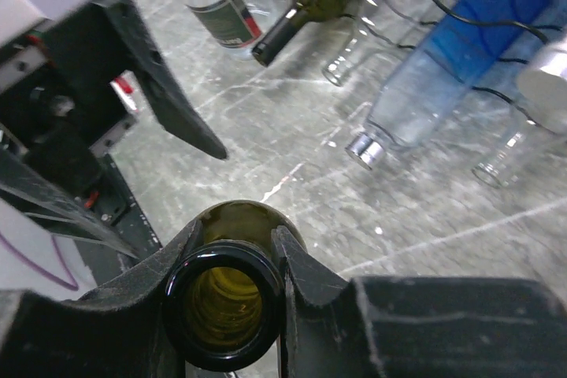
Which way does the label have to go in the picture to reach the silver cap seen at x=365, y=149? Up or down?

Down

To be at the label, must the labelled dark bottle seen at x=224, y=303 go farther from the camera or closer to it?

Farther

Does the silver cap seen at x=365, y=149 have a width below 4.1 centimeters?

Yes

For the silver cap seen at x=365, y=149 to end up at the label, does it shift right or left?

Left

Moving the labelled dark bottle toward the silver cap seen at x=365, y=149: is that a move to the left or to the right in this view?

Right

